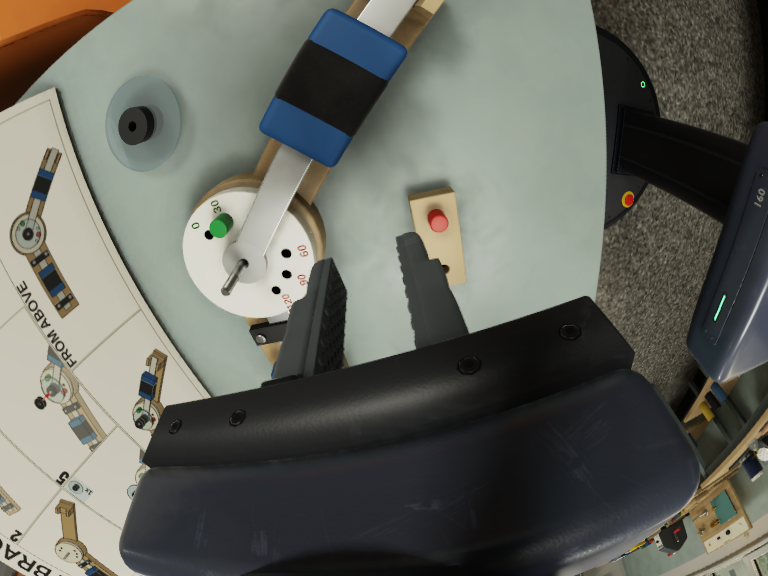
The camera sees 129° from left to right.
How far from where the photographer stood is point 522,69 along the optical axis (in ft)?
0.58

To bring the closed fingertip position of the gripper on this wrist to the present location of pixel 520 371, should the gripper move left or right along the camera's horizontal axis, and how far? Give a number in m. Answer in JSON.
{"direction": "right", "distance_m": 0.030}

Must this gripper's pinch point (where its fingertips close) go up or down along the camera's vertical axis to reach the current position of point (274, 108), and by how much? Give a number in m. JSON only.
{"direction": "up", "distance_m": 0.073}

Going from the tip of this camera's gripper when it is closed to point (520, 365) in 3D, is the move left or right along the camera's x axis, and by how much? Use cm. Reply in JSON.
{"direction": "right", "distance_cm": 3.1}

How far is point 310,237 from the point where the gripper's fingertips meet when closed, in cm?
6.6

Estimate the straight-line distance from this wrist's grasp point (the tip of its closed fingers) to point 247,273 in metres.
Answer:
0.10

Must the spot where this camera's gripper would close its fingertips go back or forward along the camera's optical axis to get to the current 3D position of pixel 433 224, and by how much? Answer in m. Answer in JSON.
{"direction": "forward", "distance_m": 0.052}

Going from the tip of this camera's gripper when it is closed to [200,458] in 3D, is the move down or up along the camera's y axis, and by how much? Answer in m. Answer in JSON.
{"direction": "down", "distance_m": 0.047}

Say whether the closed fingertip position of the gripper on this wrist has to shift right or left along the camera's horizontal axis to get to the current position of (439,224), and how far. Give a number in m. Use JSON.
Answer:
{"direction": "right", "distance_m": 0.041}

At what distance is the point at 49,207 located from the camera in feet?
0.54

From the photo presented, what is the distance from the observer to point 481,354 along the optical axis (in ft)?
0.20

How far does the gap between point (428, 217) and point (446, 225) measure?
1.3cm

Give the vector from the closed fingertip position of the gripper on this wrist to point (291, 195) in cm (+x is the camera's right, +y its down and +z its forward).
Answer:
(-4.6, -4.1, 2.6)

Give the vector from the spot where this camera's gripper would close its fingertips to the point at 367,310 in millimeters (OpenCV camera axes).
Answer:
(-7, 29, 117)

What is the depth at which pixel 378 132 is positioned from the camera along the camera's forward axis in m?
0.20

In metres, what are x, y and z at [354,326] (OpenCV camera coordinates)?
(-0.024, 0.032, 0.281)

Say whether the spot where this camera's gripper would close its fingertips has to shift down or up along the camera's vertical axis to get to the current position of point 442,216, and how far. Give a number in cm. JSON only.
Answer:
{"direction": "up", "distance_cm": 3.3}

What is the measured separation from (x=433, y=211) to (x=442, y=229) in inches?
0.53

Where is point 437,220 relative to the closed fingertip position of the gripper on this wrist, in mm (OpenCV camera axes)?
(39, -31, 51)
